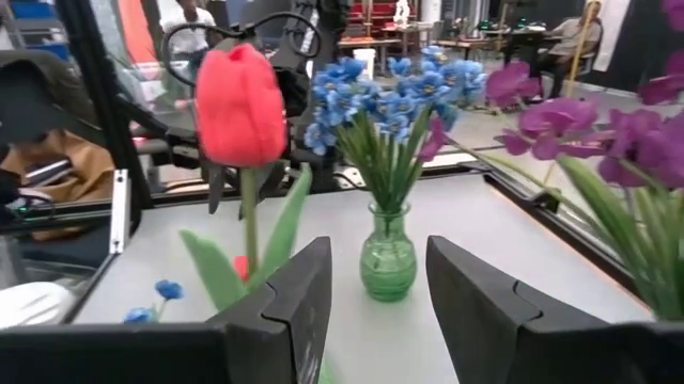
Judged by distance to the camera, the tulip stem at x=248, y=185 versus the green vase at x=388, y=252 is closer.
Direction to move the gripper sideways, away from the tulip stem at x=248, y=185: right.
If the green vase at x=388, y=252 were picked up and set down at the tulip stem at x=248, y=185, it would have traveled across the image to the left.
Vertical direction of the green vase at x=388, y=252 from the tulip stem at x=248, y=185 in the frame: down
